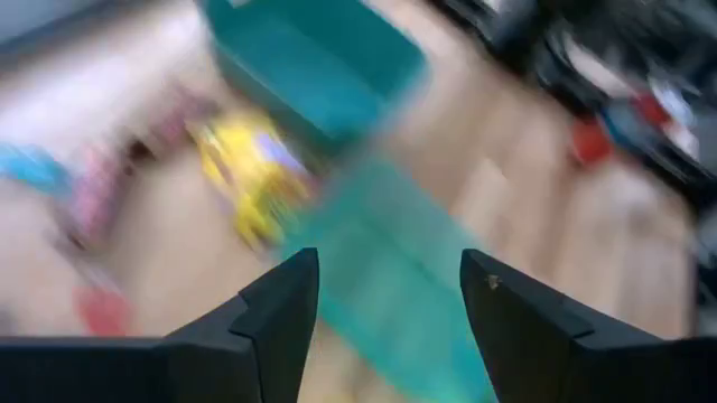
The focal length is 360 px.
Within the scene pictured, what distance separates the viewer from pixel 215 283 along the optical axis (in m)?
0.284

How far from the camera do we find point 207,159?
0.322 m

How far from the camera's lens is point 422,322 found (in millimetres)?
325

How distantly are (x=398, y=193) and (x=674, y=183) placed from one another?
18.78 inches

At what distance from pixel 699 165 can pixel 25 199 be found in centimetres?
82.8

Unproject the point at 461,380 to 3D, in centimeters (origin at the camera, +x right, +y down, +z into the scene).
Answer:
(8.7, 15.3, 31.5)

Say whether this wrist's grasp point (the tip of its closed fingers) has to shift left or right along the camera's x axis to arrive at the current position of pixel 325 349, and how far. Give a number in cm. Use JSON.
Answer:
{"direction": "left", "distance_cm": 3.9}

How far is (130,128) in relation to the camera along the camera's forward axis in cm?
31.5

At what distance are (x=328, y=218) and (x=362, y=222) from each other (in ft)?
0.108

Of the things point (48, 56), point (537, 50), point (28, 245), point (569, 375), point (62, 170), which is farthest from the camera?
point (537, 50)

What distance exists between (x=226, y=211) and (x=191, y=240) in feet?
0.123

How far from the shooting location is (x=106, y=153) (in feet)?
0.980

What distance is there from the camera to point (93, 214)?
0.276 m

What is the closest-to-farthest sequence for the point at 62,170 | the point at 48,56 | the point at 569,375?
1. the point at 569,375
2. the point at 62,170
3. the point at 48,56

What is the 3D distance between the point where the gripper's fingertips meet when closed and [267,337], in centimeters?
5.5

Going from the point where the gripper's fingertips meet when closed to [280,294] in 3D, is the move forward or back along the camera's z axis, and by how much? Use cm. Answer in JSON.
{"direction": "back", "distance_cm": 3.6}

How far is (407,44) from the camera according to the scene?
0.377 meters

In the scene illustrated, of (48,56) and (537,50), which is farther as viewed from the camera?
(537,50)

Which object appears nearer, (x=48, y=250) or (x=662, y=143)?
(x=48, y=250)

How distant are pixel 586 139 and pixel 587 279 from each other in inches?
7.47

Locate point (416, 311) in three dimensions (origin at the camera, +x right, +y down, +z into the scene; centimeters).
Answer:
(5.0, 9.7, 32.7)

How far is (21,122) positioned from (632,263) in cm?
64.8

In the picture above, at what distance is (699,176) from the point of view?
0.543 m

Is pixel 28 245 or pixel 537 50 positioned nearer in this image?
pixel 28 245

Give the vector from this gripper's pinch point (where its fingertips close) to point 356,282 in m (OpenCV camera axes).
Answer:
(-0.014, 0.050, 0.212)

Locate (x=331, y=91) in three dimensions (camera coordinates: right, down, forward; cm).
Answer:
(-3.3, -12.7, 40.6)

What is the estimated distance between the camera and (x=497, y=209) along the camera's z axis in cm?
41.5
